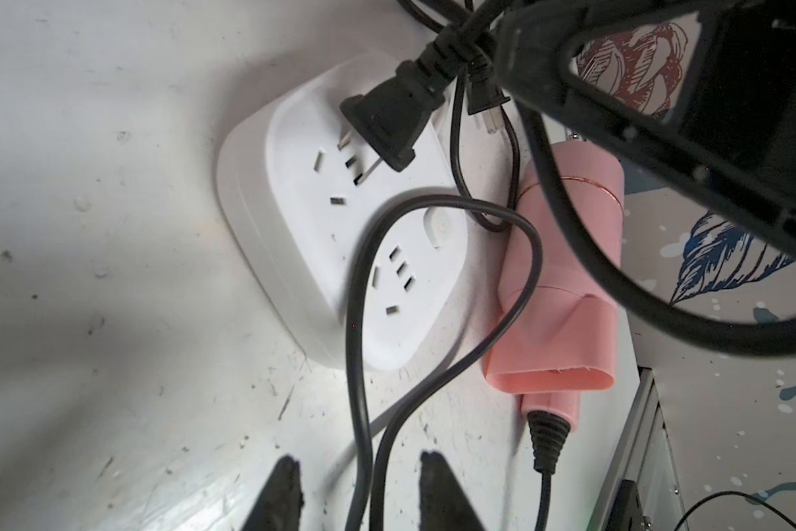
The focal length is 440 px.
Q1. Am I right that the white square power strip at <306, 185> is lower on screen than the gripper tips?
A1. no

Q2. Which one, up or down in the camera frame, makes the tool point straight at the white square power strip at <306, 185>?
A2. up

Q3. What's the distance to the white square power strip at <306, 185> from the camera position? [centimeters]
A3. 13.2

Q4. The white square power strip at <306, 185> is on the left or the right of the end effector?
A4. left

